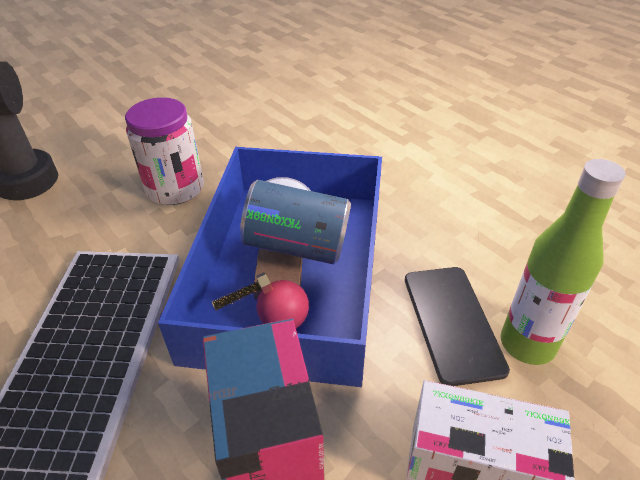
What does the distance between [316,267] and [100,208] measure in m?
0.329

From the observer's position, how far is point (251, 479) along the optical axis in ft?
1.129

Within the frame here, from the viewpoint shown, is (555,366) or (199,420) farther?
(555,366)

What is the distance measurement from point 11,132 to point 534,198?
2.385 ft

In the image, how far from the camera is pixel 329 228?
0.552 m

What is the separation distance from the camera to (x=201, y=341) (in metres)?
0.523

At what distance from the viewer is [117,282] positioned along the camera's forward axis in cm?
62.7

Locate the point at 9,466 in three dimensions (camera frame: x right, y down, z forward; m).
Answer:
(-0.276, 0.201, 0.472)

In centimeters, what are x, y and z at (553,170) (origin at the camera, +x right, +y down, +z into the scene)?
(35.1, -10.5, 79.9)

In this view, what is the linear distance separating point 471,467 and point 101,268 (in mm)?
470

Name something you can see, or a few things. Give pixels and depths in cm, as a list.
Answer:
- bottle (561, 268): 46.3 cm
- can (294, 221): 55.2 cm

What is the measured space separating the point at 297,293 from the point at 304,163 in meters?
0.226

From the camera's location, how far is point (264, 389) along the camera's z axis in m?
0.349

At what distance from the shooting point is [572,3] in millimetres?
1267

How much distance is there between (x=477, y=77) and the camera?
101.1 cm

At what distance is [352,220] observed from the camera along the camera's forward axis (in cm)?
72.0

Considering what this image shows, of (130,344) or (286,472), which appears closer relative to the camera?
(286,472)
